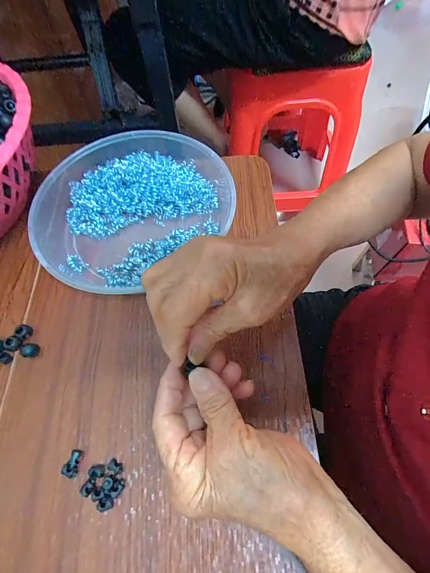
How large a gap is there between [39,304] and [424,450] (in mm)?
374

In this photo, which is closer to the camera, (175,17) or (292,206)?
(175,17)

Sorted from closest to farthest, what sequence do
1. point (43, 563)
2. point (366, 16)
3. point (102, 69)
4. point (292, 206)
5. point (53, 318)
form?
point (43, 563) < point (53, 318) < point (102, 69) < point (366, 16) < point (292, 206)

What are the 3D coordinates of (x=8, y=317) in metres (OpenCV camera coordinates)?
(-0.230, 0.035, 0.318)

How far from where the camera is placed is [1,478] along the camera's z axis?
0.247 m

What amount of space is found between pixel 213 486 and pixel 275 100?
0.765 metres

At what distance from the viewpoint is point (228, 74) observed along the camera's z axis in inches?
24.99

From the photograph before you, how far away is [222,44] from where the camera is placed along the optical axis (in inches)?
21.84

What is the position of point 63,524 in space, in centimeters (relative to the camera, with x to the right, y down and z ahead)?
(-12.4, 19.5, 23.3)

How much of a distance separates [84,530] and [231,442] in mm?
172

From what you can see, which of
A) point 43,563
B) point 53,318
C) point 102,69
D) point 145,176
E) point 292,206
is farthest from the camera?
point 292,206

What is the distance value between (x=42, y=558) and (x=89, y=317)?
199 millimetres

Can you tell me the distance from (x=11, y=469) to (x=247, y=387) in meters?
0.221

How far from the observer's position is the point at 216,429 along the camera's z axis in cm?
16.8

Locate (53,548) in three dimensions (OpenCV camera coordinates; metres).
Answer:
(-0.128, 0.208, 0.227)

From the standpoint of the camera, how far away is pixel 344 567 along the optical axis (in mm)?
146

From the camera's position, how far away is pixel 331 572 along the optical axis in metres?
0.145

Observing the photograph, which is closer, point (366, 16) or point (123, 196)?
point (123, 196)

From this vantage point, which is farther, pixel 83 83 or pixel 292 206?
pixel 292 206

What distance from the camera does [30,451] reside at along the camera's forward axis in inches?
10.05

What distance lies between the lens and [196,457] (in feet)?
0.541

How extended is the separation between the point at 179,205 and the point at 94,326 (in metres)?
0.173

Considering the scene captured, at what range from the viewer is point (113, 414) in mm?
269
